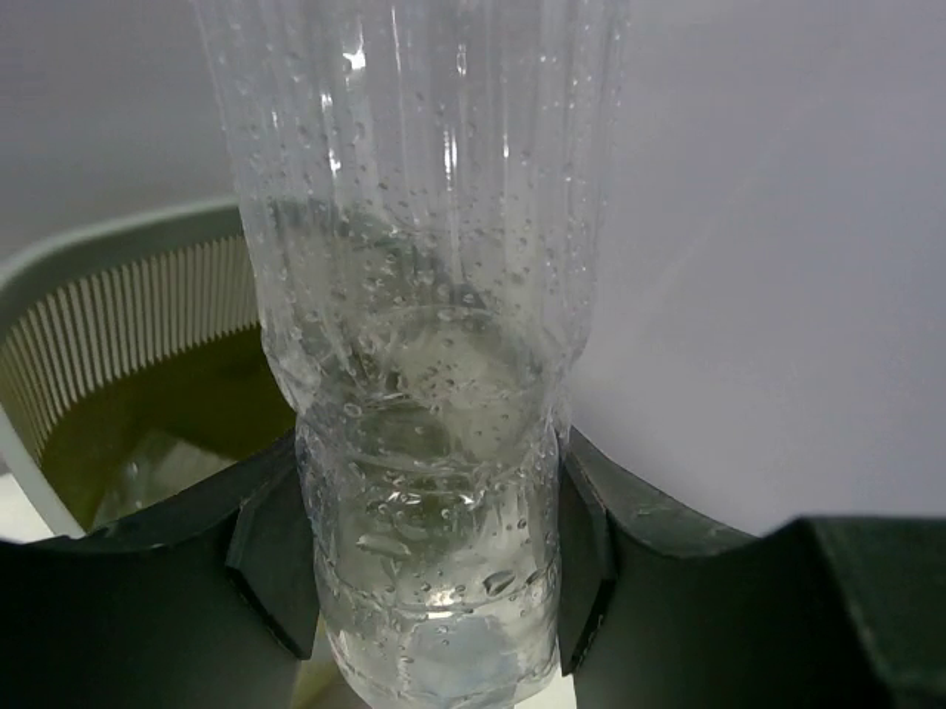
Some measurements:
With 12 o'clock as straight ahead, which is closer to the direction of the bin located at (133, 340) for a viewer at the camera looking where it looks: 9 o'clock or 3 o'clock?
9 o'clock

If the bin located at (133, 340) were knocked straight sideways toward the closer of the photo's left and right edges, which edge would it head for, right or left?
Left

